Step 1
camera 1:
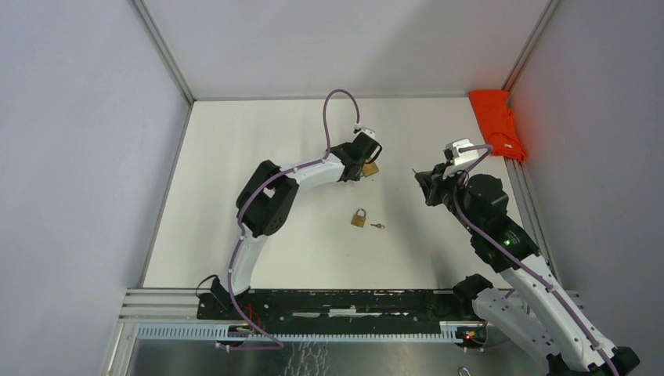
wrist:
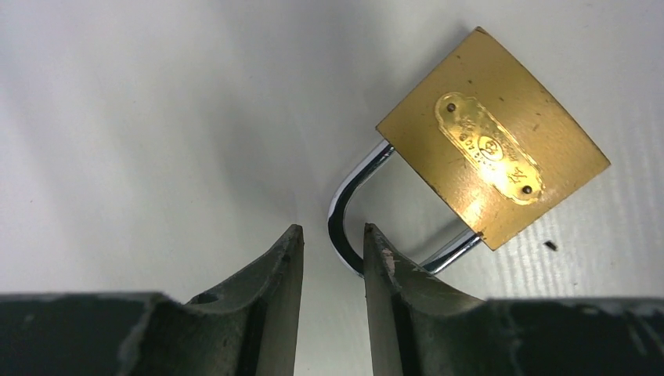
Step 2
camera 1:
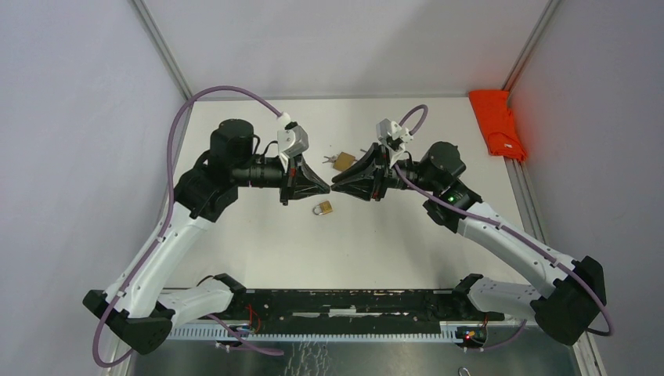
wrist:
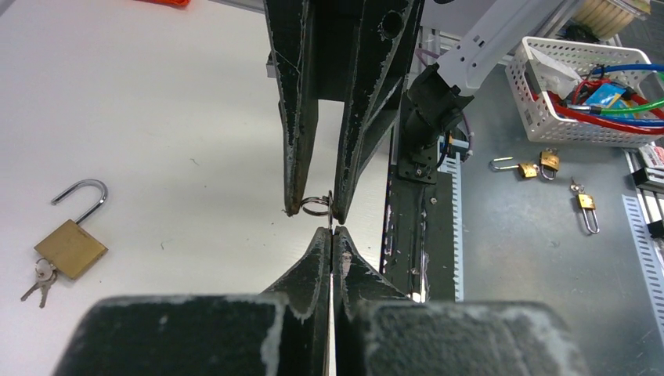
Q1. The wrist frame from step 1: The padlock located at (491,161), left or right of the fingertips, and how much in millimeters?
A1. About 56 mm to the right.

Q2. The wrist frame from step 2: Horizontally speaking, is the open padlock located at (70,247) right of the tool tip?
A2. No

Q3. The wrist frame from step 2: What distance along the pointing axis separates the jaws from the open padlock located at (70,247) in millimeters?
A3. About 136 mm, forward only.

